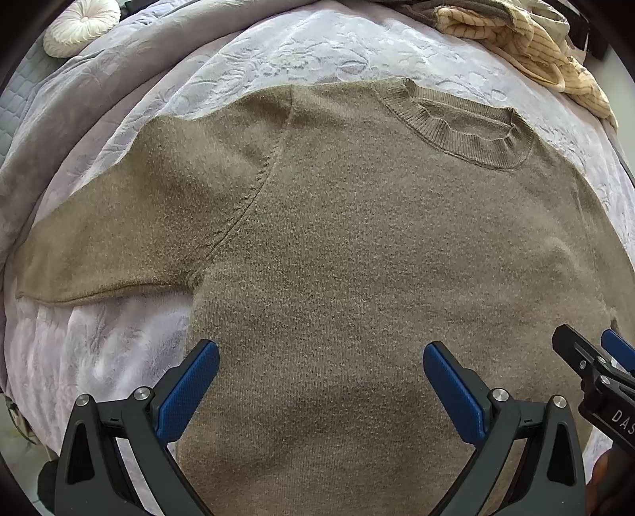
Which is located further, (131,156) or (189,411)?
(131,156)

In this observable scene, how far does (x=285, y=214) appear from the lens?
0.520ft

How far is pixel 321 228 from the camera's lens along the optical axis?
156mm

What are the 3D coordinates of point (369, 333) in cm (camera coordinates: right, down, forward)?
(3.1, 3.9, 14.2)

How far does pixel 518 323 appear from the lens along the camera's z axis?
0.439 ft

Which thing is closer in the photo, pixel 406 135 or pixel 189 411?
pixel 189 411

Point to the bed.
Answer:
[326, 52]

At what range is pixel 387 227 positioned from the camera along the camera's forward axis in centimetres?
15.5

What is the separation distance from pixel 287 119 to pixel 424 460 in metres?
0.282

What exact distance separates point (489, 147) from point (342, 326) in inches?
8.08

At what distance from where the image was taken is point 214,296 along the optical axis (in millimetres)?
146

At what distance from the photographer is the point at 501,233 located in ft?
0.493

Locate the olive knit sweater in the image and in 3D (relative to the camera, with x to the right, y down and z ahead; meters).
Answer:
(357,246), at (0.025, -0.014, 0.153)

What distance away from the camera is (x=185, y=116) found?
18.8 centimetres

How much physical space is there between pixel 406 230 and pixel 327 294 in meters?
0.067

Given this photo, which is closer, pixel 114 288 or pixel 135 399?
pixel 135 399

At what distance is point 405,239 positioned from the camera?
15.3 cm

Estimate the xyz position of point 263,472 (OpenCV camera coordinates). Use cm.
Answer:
(-3.8, 14.4, 12.5)

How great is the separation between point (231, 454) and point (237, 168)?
0.207 m
